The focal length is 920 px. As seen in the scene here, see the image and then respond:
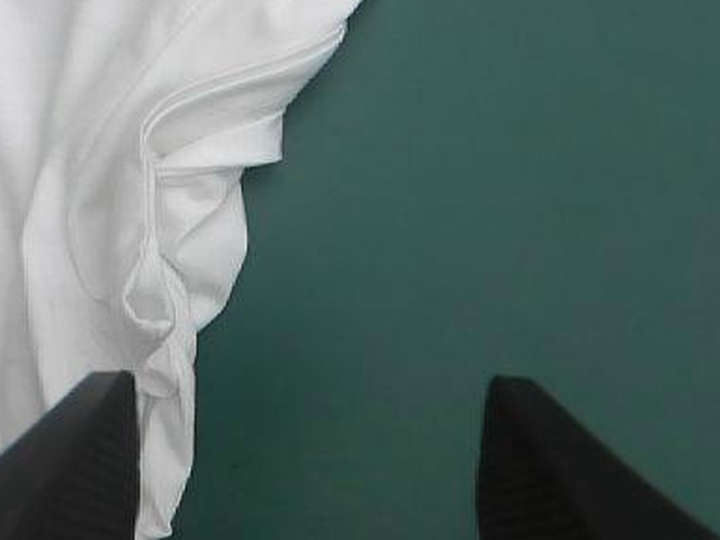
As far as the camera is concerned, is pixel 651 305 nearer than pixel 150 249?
No

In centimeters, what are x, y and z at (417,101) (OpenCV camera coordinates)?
(2.2, -6.4, 34.8)

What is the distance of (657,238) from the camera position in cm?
36.1

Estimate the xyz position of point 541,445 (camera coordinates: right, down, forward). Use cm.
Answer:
(1.9, 1.8, 10.2)

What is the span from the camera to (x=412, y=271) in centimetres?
34.5

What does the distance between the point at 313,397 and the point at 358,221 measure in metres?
0.066

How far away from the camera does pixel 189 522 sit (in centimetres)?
32.8

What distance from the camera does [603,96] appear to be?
14.16 inches

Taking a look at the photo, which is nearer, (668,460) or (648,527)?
(648,527)

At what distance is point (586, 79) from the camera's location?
35.9 cm

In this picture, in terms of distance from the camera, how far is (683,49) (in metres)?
0.366

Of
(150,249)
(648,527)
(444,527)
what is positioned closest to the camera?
(648,527)

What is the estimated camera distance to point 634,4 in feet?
1.191

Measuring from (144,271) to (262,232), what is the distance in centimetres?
6.4

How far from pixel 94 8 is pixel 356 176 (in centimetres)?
11.1

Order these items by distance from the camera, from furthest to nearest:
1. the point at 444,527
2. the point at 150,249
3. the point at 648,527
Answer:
the point at 444,527 → the point at 150,249 → the point at 648,527

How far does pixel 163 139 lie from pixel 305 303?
0.081 m

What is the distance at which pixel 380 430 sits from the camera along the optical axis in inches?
13.42

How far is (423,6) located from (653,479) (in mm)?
195

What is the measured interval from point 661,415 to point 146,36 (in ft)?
0.759

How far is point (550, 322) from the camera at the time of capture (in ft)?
1.157

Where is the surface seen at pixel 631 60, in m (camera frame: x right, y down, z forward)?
(0.105, -0.081, 0.362)
